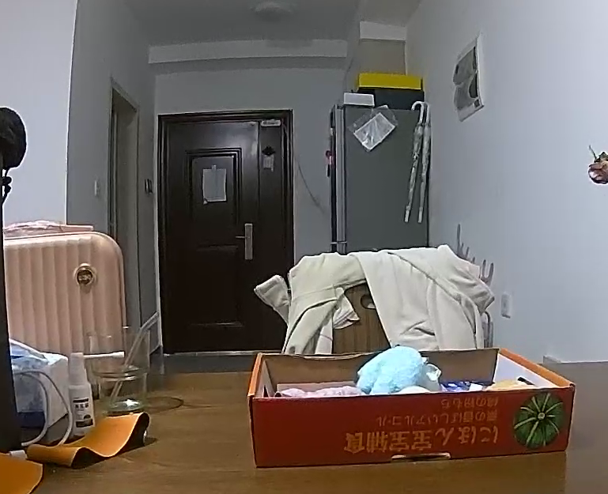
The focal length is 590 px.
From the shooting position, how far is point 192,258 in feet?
16.816

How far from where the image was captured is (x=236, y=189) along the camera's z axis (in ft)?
16.891

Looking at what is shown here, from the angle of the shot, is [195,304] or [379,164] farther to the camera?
[195,304]

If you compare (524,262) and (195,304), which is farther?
(195,304)

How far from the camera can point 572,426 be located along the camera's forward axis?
0.631 m

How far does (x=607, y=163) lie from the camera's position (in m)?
1.080

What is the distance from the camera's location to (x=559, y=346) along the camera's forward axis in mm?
1764

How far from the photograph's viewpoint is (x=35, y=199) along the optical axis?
2.896m

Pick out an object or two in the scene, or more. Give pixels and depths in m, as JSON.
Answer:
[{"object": "red cardboard box", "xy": [409, 439], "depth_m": 0.539}, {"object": "fluffy light-blue plush toy", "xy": [390, 371], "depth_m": 0.673}]

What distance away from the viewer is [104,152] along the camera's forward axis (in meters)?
3.668

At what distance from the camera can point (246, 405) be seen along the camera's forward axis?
2.517 feet

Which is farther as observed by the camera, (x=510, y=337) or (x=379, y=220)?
(x=379, y=220)

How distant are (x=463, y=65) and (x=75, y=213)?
2.143 meters

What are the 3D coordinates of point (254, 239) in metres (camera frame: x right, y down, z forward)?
(-0.424, -0.066, 5.145)

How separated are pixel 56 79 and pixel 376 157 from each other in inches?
73.47

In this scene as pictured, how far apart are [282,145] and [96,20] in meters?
2.229

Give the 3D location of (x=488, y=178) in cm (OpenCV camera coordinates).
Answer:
(78.3, -31.4, 246.1)

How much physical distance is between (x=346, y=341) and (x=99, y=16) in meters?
2.874
